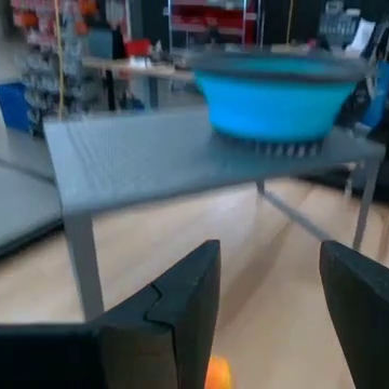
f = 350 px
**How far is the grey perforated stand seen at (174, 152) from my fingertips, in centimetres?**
24.5cm.

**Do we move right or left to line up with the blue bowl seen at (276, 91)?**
Right.

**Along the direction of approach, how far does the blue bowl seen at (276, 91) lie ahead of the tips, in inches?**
9.3in.

